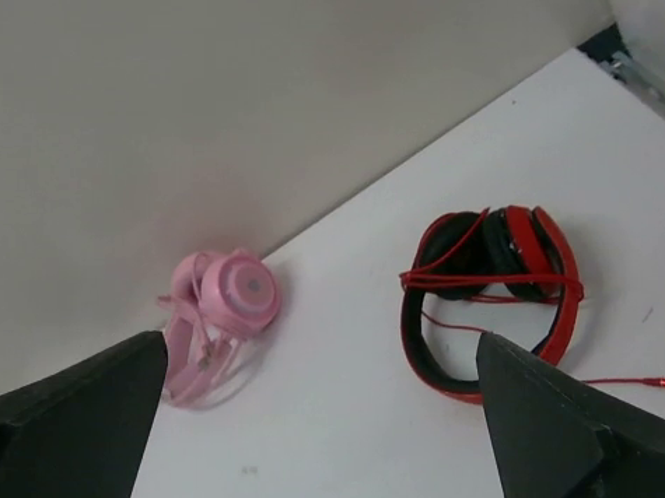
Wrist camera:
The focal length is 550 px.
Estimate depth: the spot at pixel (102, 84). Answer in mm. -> ~596 mm
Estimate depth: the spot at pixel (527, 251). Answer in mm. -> ~452 mm
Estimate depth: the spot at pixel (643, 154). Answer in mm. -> ~529 mm
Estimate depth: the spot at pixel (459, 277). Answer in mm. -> ~486 mm
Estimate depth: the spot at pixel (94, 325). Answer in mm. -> ~837 mm
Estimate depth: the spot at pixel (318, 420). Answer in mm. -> ~582 mm
